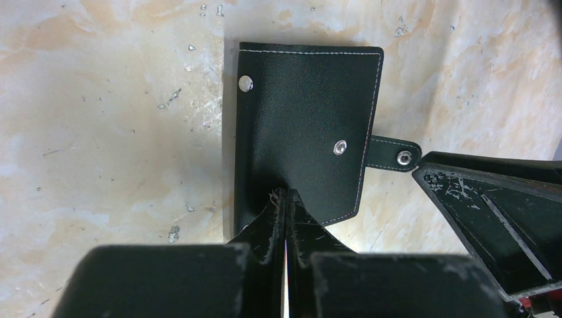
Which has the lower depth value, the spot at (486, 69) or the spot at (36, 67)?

The spot at (36, 67)

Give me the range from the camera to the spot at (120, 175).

Approx. 11cm

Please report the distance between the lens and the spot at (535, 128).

Approx. 37cm

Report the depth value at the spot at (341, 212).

Approx. 18cm

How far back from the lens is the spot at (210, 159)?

Approx. 13cm

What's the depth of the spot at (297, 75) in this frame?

Approx. 13cm

